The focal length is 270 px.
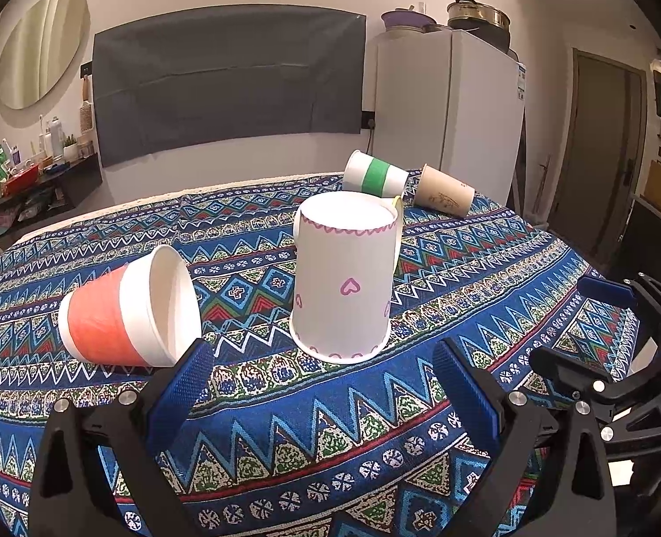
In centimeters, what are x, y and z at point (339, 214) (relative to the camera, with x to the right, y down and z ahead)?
(0.4, -2.8, 13.7)

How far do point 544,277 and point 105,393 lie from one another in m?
0.449

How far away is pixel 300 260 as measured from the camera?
0.150 meters

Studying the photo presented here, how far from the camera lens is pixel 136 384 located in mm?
132

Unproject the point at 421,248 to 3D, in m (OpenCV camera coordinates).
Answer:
(0.104, -0.023, 0.300)

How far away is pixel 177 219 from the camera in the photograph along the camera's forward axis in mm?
334

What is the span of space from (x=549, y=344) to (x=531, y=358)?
0.346 feet

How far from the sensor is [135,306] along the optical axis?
0.110 m

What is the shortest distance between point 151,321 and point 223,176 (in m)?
1.065

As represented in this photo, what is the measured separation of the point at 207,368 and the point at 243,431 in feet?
0.163

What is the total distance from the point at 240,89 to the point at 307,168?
0.465 meters

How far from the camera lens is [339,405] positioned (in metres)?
0.143

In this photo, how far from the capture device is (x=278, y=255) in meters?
0.271

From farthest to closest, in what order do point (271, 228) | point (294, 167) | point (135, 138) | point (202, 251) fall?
1. point (294, 167)
2. point (135, 138)
3. point (271, 228)
4. point (202, 251)

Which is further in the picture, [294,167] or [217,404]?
[294,167]

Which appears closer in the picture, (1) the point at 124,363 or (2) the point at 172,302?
(1) the point at 124,363

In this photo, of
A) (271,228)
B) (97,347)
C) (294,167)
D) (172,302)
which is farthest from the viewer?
(294,167)

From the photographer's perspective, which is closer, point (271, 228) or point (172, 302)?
point (172, 302)

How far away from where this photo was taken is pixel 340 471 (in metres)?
0.109

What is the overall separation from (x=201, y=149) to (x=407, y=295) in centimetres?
103.2

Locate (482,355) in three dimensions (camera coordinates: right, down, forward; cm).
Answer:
(11.4, 6.5, 17.4)

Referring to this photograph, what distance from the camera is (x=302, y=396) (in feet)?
0.482

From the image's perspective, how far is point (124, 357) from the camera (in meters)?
0.116
